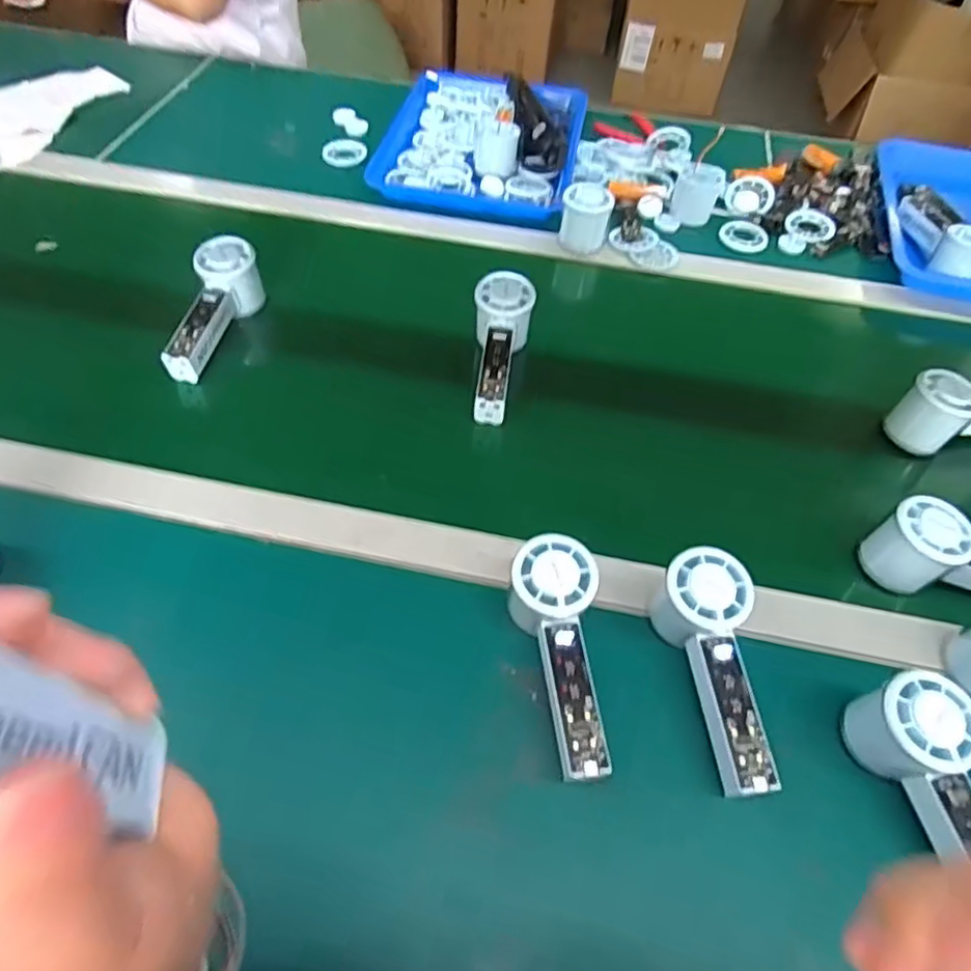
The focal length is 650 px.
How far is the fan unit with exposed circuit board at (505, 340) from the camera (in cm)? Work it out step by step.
Endpoints: (502, 270), (500, 426)
True size ≈ 14.9 cm
Apparent size = √((502 - 500)² + (426 - 270)²) = 156 px
Depth = focal length × true size / apparent size = 650 × 14.9 / 156 = 62.1 cm
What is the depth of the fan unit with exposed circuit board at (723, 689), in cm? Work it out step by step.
Endpoints: (696, 547), (730, 798)
True size ≈ 16.8 cm
Apparent size = √((730 - 696)² + (798 - 547)²) = 253 px
Depth = focal length × true size / apparent size = 650 × 16.8 / 253 = 43.2 cm
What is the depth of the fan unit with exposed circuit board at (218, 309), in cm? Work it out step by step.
Endpoints: (239, 236), (190, 384)
True size ≈ 15.4 cm
Apparent size = √((239 - 190)² + (384 - 236)²) = 156 px
Depth = focal length × true size / apparent size = 650 × 15.4 / 156 = 64.2 cm
